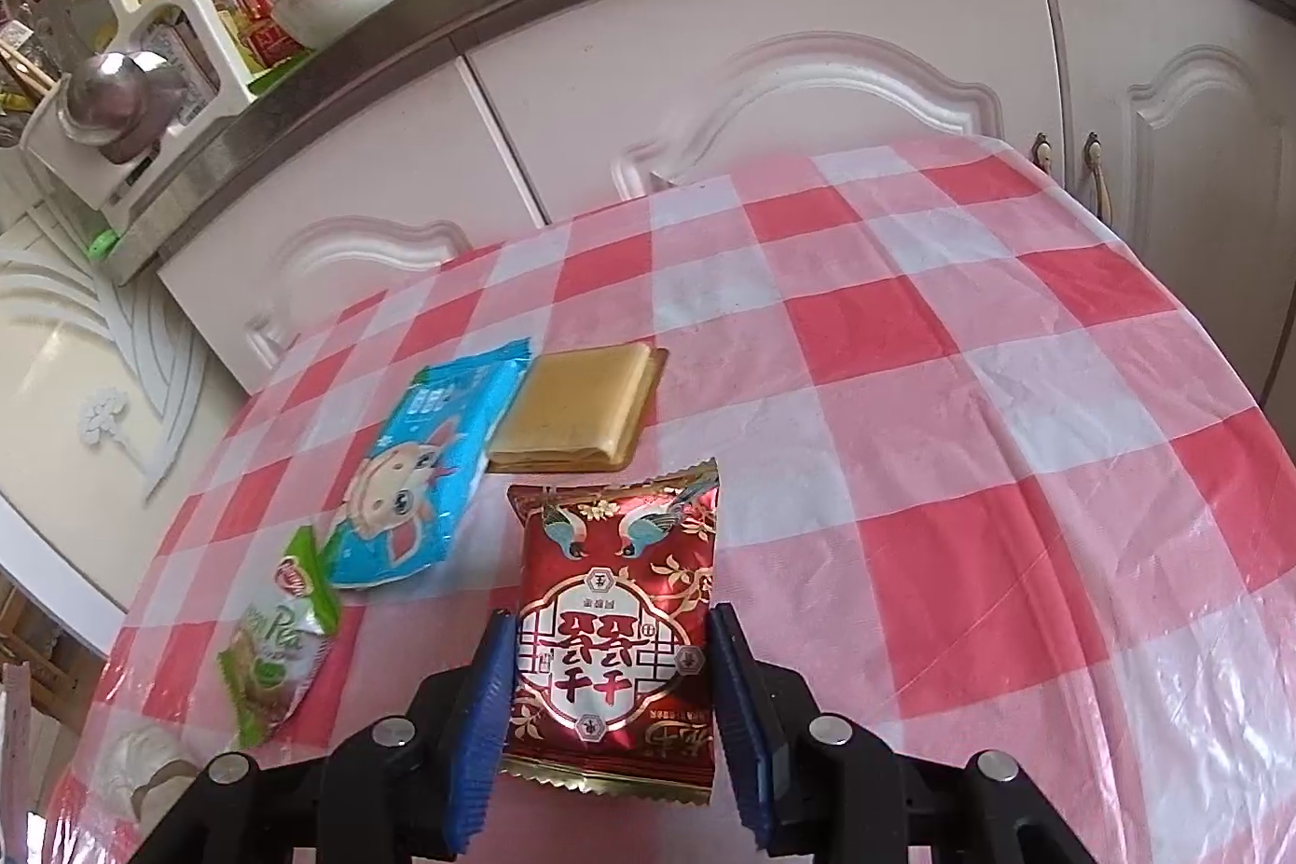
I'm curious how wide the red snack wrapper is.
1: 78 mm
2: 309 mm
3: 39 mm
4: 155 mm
3: 39 mm
